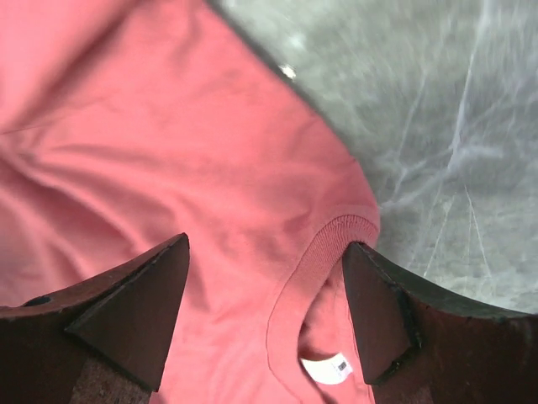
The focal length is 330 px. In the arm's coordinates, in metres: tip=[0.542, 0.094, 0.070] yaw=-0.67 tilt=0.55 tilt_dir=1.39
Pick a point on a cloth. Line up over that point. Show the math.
Cloth: pixel (148, 130)
Going straight down, the gripper lands at: (285, 209)
Error right in the image ≈ -0.079 m
Error up in the image ≈ 0.039 m
Image right, in the arm's axes = (cos(yaw), sin(yaw)) = (cos(-0.67), sin(-0.67)) = (0.784, -0.621)
Image up, in the arm's axes = (-sin(yaw), cos(yaw)) = (0.621, 0.784)
Move = error right * image right + error up * image up = -0.079 * (0.784, -0.621) + 0.039 * (0.621, 0.784) = (-0.038, 0.080) m
Goal = tip + move = (0.542, 0.094) + (-0.038, 0.080) = (0.504, 0.174) m
Length of the move = sqrt((-0.038)^2 + 0.080^2) = 0.089 m
Lined up before the move (within 0.02 m)? 0.089 >= 0.02, so no
